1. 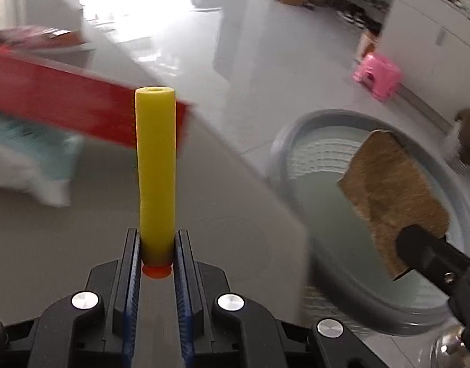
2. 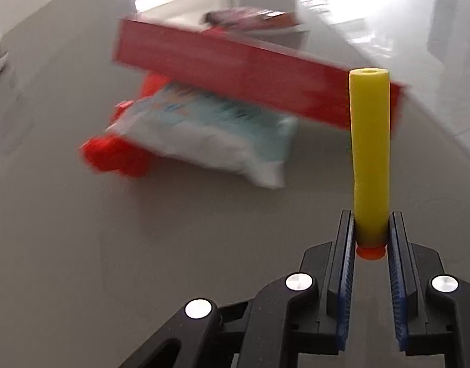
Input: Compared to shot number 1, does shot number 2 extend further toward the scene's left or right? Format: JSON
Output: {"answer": "left"}
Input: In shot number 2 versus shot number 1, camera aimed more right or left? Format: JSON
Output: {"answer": "left"}
